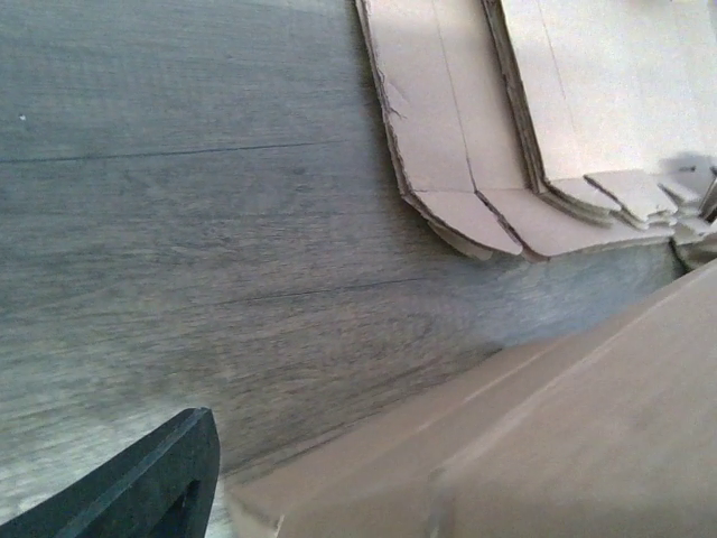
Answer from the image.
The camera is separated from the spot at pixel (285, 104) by 23 centimeters.
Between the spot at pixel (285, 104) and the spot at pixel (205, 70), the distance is 4 centimeters.
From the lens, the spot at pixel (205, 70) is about 21 centimeters away.
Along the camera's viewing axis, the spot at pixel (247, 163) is 21 centimeters out.
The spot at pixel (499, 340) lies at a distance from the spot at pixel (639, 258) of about 19 centimeters.
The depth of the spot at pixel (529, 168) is 29 centimeters.
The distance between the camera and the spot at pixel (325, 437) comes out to 20 centimeters.
